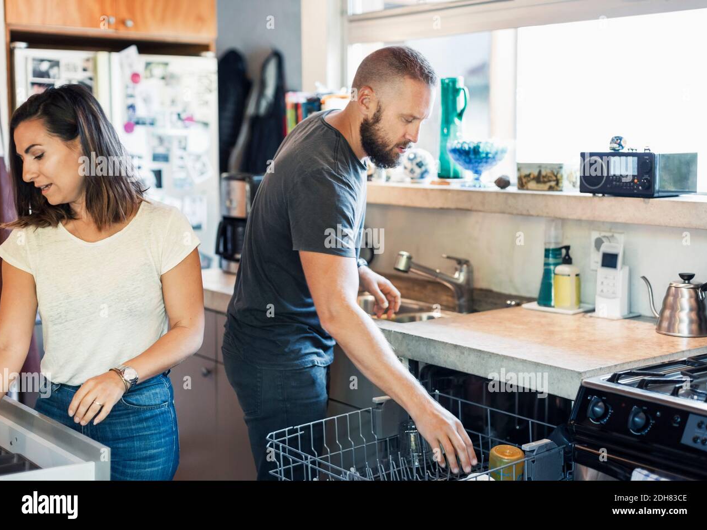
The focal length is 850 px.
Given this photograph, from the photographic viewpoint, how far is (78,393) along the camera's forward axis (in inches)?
61.0

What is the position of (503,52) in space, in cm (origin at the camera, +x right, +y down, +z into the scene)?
(53, -74, 298)

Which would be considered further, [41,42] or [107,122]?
[41,42]

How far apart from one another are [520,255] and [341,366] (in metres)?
0.71

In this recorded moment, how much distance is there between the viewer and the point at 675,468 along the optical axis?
4.95ft

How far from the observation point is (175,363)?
1738 mm

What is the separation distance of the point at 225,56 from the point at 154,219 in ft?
6.98

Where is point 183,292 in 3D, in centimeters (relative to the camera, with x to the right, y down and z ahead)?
(-36, 6, 179)

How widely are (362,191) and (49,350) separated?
0.79m

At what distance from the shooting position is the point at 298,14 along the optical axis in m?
3.66

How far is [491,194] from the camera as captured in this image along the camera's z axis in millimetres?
2660

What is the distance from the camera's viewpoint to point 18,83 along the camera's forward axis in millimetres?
3326

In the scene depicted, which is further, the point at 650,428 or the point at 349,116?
the point at 349,116

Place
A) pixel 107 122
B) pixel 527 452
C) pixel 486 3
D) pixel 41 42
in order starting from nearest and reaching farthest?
pixel 527 452 < pixel 107 122 < pixel 486 3 < pixel 41 42

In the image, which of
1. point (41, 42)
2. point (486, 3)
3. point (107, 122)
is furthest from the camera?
point (41, 42)

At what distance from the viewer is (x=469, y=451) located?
59.8 inches

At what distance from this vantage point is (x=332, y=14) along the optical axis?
11.6ft

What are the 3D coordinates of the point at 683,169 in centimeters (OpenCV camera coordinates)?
(90, -26, 232)

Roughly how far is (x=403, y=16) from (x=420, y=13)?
8 cm

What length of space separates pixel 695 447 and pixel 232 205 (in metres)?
2.29

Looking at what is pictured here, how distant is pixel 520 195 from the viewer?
102 inches

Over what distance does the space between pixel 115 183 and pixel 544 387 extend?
3.46 ft

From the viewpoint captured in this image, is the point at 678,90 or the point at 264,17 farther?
the point at 264,17
